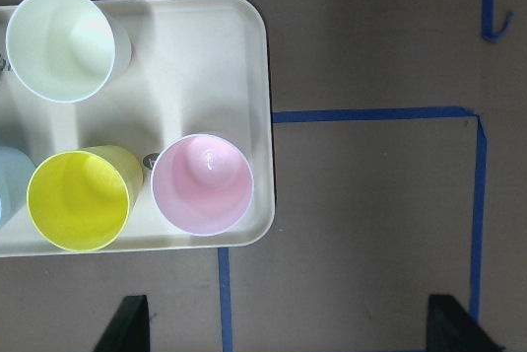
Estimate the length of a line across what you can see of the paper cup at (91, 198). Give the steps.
Physical span ≈ 7.8 cm
Edge pixels: (27, 198), (136, 198)
Span in the image = 136 − 27 = 109 px
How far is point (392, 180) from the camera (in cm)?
42.1
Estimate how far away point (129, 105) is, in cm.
40.5
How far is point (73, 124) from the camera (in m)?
0.407
